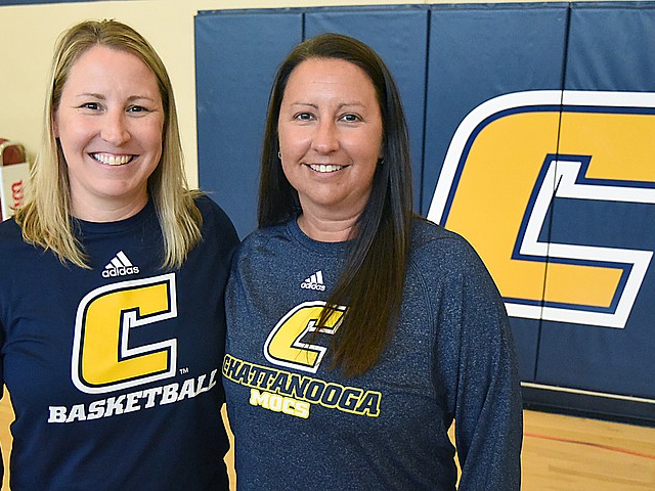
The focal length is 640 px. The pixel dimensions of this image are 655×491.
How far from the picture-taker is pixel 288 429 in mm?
1183

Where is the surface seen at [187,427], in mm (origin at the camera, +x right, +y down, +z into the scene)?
(-288, 374, 1323)

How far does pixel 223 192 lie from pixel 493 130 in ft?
5.50

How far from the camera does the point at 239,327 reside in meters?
1.30

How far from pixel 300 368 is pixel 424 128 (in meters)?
2.57

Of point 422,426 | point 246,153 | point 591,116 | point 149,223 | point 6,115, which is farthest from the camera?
point 6,115

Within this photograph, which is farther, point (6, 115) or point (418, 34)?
point (6, 115)

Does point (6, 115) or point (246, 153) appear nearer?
point (246, 153)

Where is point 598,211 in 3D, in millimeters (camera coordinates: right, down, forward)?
(1402, -178, 3343)

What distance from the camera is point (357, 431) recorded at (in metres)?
1.15

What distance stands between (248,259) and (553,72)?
8.16 feet

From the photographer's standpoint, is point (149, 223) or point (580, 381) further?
point (580, 381)

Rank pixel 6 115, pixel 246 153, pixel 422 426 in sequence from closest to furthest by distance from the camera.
pixel 422 426, pixel 246 153, pixel 6 115

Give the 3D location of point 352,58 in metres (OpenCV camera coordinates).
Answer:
(0.05, -0.36, 1.23)

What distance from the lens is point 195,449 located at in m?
1.35

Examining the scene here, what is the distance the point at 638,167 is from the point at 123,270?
111 inches

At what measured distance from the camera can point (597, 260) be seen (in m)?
3.39

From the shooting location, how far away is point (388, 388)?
1160mm

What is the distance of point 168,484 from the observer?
1318 millimetres

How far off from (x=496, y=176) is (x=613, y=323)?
1.00 m

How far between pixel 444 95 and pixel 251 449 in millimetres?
2660

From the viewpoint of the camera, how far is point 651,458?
3.12 meters

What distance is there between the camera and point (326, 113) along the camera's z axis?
48.2 inches
